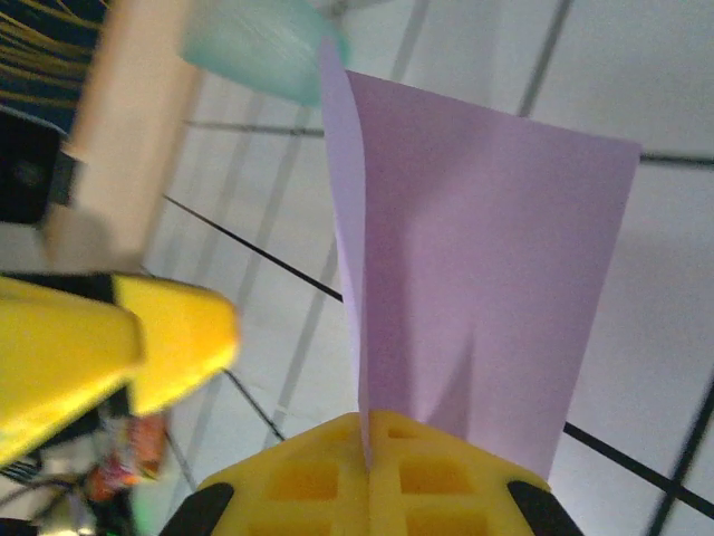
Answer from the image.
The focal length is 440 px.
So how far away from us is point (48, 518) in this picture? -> Its depth is about 0.474 metres.
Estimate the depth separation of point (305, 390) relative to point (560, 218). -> About 0.117 metres further away.
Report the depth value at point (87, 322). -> 0.111 metres, roughly.
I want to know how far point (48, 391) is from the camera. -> Estimated at 0.104 metres.
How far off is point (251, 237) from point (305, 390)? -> Looks like 0.152 metres.
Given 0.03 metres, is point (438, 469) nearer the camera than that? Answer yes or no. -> No
